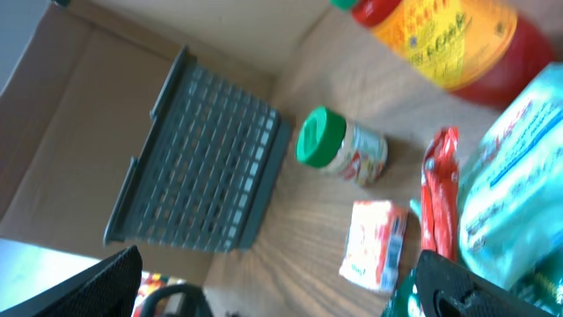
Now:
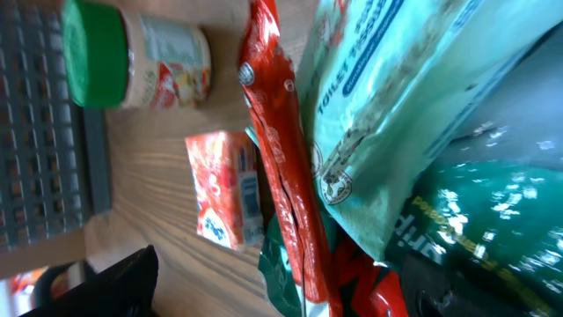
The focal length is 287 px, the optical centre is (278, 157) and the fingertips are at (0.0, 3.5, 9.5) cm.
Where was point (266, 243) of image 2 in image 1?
[397, 293]
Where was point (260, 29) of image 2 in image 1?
[445, 144]
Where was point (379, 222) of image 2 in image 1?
[502, 273]
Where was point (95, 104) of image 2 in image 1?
[311, 163]
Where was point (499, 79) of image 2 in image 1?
out of view
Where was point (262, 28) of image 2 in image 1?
[446, 144]
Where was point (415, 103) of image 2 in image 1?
[538, 199]
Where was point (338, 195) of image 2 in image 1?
[473, 247]
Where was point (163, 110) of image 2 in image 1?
[341, 181]
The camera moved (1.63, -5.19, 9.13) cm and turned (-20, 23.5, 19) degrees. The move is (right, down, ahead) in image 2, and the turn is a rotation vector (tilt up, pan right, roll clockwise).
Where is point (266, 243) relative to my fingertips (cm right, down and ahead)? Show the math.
Same point in image 1: (397, 293)
Lens distortion: small
Without the rotation = (397, 293) rotated by (20, -23.5, -19) degrees = (286, 158)
Parallax in y = 158 - 243 = -85 px
Pixels from centre = 158 - 157 = 1 px
Depth = (focal length * move down - pixels from centre * move ahead) / parallax = (287 * (-5.19) - 1 * 9.13) / (-85) = (-1489.53 - 9.13) / (-85) = -1498.66 / (-85) = 17.6 cm
Right of the camera = (x - centre x) * depth / focal length = (266 - 278) * 17.6 / 287 = -0.7 cm
Down from the camera = (y - centre y) * depth / focal length = (243 - 157) * 17.6 / 287 = 5.3 cm
From the fingertips = (right, down, depth) - fingertips = (-0.7, 5.3, 17.6) - (0.0, 3.5, 9.5) = (-0.7, 1.8, 8.1) cm
If I closed now, would that point be between the fingertips? no
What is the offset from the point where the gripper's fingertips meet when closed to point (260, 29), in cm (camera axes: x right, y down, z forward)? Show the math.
Same point in image 1: (445, 144)
Lens distortion: small
Without the rotation = (445, 144) rotated by (20, -23.5, -19) degrees = (293, 12)
Parallax in x = 293 - 260 = 33 px
Pixels from centre = 293 - 278 = 15 px
Depth = (focal length * move right - pixels from centre * move ahead) / parallax = (287 * 1.63 - 15 * 9.13) / 33 = (467.81 - 136.95) / 33 = 330.86 / 33 = 10.0 cm
Right of the camera = (x - centre x) * depth / focal length = (260 - 278) * 10.0 / 287 = -0.6 cm
Down from the camera = (y - centre y) * depth / focal length = (29 - 157) * 10.0 / 287 = -4.5 cm
From the fingertips = (right, down, depth) - fingertips = (-0.6, -4.5, 10.0) - (0.0, 3.5, 9.5) = (-0.6, -8.0, 0.5) cm
If I closed now, would that point be between the fingertips? no
